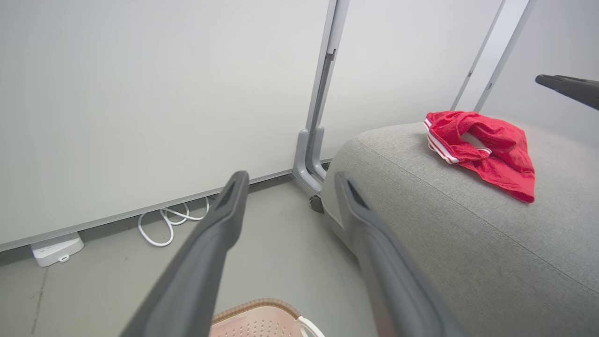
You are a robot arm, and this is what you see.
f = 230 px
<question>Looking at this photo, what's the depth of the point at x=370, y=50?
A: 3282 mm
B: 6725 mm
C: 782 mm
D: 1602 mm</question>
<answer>C</answer>
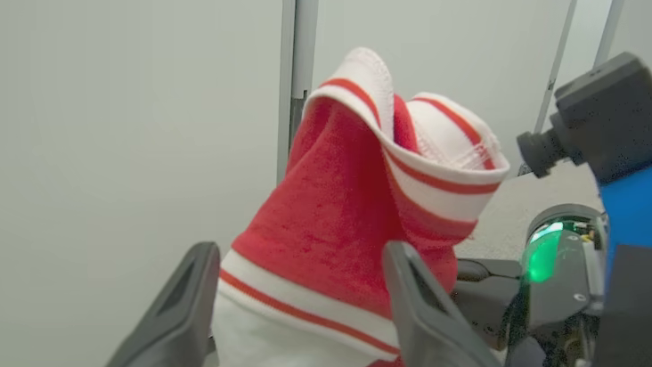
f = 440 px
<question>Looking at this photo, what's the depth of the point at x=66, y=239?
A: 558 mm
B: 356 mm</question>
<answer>A</answer>
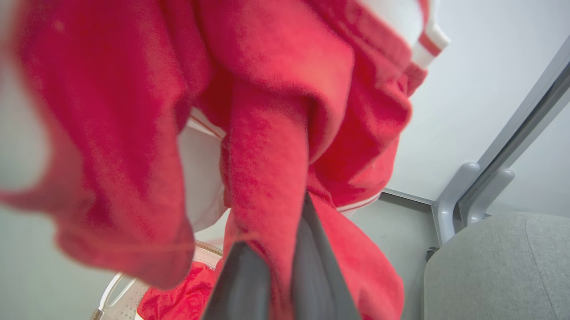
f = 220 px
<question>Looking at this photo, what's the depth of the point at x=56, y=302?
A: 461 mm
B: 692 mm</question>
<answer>A</answer>
